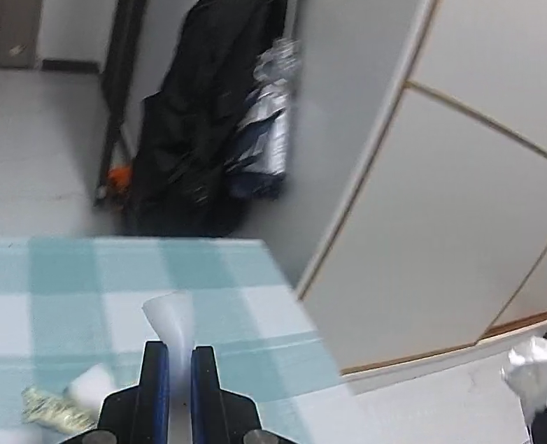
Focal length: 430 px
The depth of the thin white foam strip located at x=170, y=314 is 12 cm.
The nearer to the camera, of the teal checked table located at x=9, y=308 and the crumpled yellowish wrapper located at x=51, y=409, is the crumpled yellowish wrapper.
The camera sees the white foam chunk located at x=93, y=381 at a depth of 28 cm.
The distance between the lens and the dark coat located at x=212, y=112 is 58 cm.
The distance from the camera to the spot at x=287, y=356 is 41 cm.
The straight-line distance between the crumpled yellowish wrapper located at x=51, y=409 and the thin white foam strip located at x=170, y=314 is 21 cm.
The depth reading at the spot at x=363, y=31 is 48 cm.
